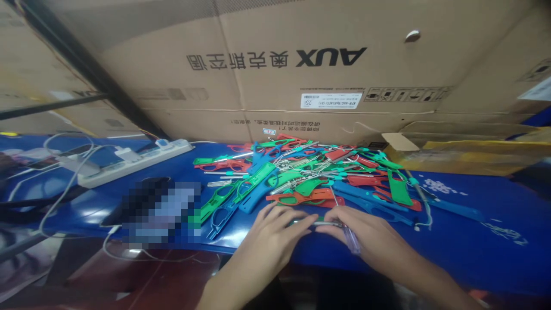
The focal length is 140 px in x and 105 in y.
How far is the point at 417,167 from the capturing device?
390 mm

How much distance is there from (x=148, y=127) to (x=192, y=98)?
0.306 metres

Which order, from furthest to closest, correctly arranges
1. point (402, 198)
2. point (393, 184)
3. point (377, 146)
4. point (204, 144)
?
point (204, 144), point (377, 146), point (393, 184), point (402, 198)

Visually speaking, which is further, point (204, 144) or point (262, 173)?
point (204, 144)

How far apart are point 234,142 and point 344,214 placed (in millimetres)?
469

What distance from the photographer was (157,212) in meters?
0.315

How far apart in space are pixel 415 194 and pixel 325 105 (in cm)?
35.9

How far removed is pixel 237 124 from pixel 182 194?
0.310 m

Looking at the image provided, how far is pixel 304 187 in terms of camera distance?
32.3 cm

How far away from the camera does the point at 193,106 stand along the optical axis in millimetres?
426

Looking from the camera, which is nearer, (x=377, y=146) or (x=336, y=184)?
(x=336, y=184)

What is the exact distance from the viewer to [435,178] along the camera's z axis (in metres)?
0.380

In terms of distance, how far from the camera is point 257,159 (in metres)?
0.402

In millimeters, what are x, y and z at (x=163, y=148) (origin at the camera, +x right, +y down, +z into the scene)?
(-390, -30, 464)

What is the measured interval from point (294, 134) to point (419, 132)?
1.180ft

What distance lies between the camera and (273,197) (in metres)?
0.308

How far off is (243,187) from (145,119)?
0.518m

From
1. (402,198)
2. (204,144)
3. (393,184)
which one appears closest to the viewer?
(402,198)

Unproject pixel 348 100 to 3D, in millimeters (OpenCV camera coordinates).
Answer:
(174, -182, 350)

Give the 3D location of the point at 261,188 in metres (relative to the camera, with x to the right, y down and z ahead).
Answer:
(-0.044, 0.105, 0.331)

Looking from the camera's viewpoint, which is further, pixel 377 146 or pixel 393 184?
pixel 377 146

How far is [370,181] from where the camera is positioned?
1.161 ft

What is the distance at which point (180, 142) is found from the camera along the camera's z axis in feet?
1.635
